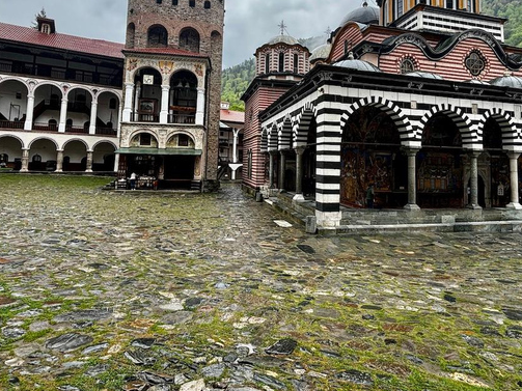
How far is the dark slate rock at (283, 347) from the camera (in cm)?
336.3
